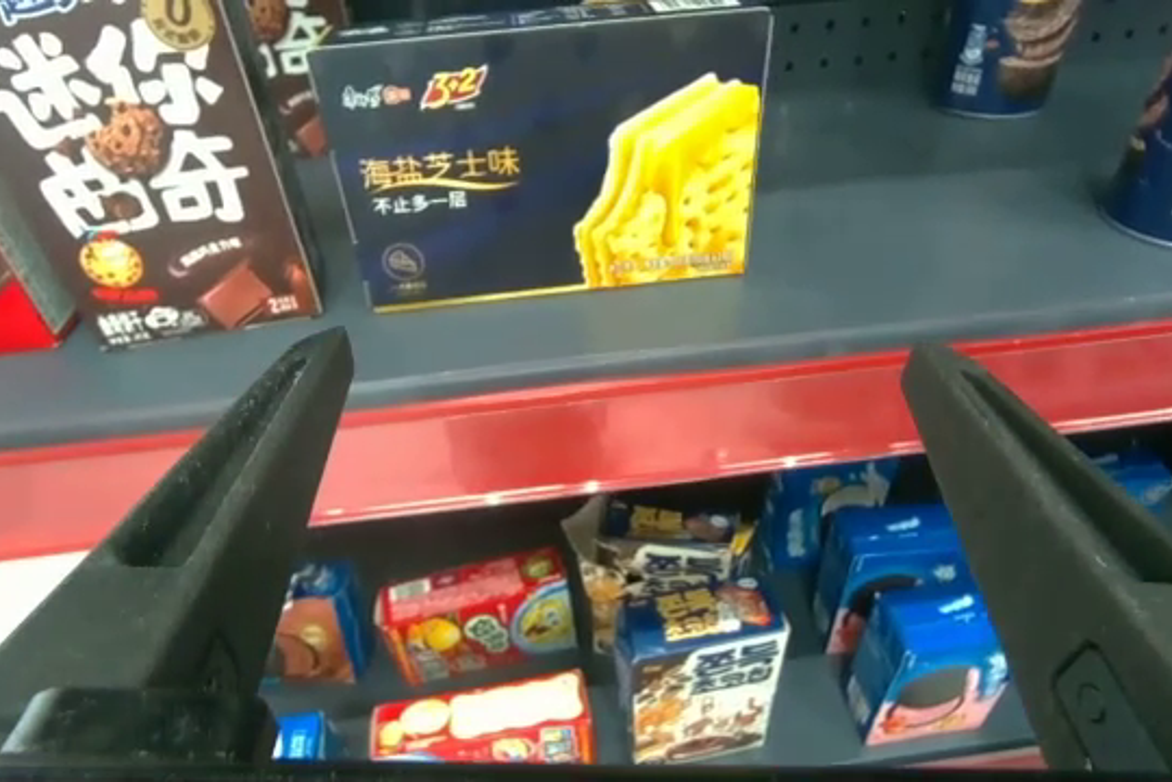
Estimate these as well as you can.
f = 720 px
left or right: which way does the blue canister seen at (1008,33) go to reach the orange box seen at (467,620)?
Left.
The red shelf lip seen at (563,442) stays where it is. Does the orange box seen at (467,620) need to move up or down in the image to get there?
Up.
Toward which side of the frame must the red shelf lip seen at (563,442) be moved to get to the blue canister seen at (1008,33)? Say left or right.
Right.
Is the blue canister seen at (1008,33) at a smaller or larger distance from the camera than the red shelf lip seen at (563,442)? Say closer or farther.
Farther.
